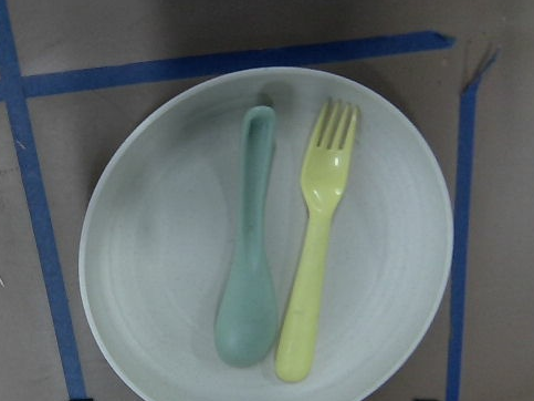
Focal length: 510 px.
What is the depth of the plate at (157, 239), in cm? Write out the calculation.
Real size ≈ 19.8 cm
Edge pixels: (80, 250), (451, 250)
Size in the image = 451 - 80 = 371 px
Distance from the camera = focal length · real size / size in the image = 510 · 19.8 / 371 = 27.2 cm
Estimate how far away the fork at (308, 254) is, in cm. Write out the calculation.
Real size ≈ 16.0 cm
Edge pixels: (285, 380), (338, 101)
Size in the image = √((338 - 285)² + (380 - 101)²) = 284 px
Distance from the camera = focal length · real size / size in the image = 510 · 16.0 / 284 = 28.7 cm
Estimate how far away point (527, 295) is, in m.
0.330
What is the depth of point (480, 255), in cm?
31.6
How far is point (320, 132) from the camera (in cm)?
26.5
